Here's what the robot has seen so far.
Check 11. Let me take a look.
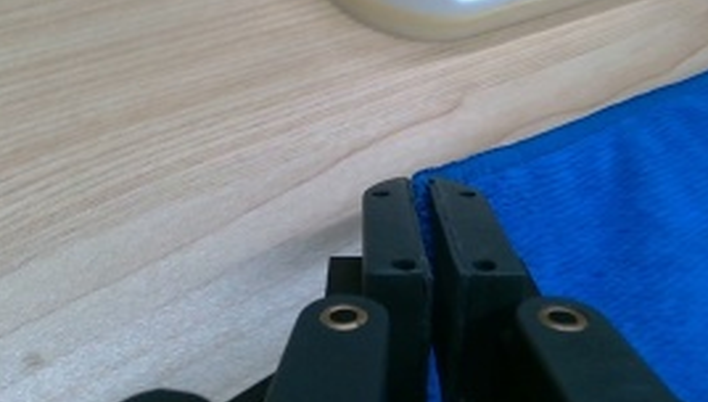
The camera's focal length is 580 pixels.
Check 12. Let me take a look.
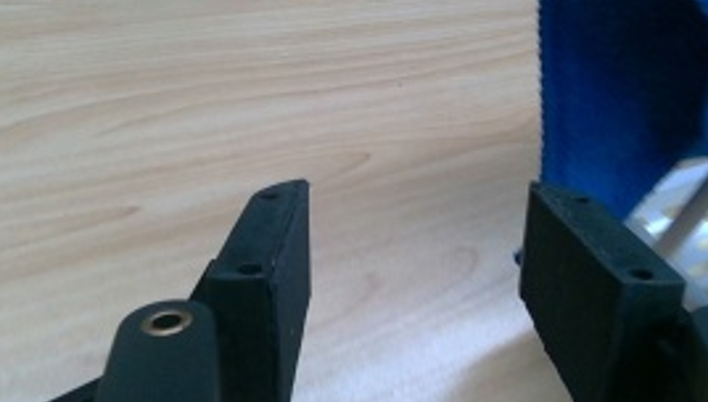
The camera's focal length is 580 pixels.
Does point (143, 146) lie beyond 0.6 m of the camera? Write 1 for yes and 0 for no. 0
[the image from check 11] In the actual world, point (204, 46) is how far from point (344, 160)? about 0.052 m
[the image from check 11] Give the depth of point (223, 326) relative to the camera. about 0.116 m
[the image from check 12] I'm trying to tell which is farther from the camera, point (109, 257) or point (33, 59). point (33, 59)
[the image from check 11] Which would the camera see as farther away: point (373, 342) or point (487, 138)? point (487, 138)
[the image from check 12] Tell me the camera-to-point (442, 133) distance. about 0.273 m
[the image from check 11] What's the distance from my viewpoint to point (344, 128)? about 0.152 m
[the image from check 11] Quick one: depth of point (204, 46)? about 0.159 m
